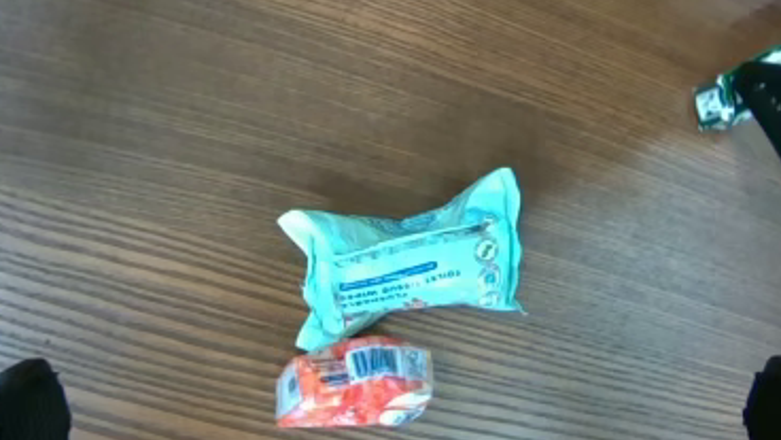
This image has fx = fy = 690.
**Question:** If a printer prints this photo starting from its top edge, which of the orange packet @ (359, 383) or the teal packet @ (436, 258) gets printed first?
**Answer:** the teal packet

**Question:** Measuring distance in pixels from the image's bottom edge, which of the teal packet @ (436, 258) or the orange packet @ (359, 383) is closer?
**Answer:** the orange packet

